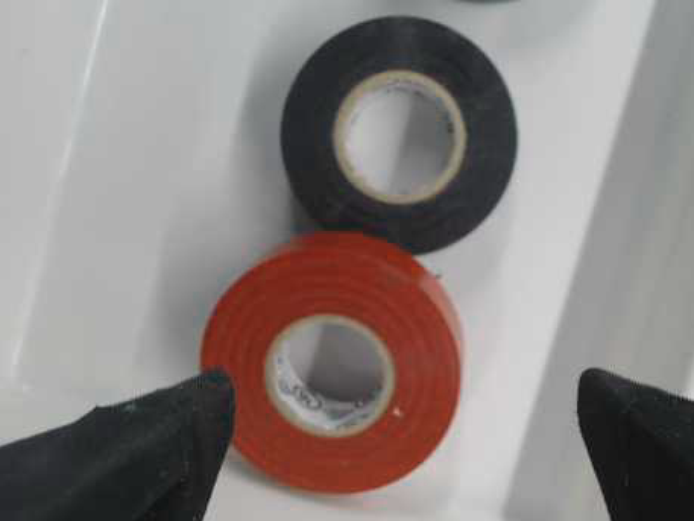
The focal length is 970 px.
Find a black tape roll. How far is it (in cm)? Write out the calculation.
Pixel: (406, 52)
Edges: (287, 98), (512, 162)
Apparent span = √((512 - 287)² + (162 - 98)²) = 234 px
Physical span ≈ 6.6 cm
Depth = focal length × physical span / apparent span = 970 × 6.6 / 234 = 27.4 cm
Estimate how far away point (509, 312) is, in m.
0.30
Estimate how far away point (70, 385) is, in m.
0.30
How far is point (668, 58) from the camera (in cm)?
28.8
